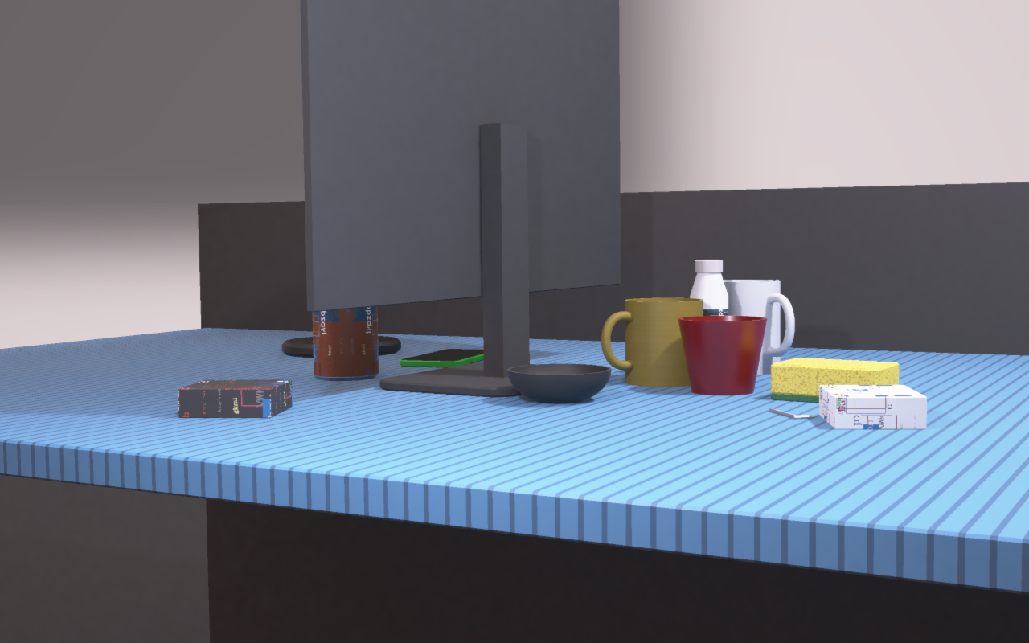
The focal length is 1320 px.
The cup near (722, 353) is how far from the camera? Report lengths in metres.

1.30 meters.

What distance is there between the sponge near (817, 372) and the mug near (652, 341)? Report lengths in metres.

0.20 meters.

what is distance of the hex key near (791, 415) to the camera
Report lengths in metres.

1.15 meters.

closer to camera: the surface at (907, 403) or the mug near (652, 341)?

The surface at (907, 403).

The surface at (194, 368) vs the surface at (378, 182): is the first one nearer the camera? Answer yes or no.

No.

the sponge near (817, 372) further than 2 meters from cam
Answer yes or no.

No.

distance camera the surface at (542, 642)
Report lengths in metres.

2.05 meters.

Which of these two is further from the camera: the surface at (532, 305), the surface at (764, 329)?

The surface at (532, 305).

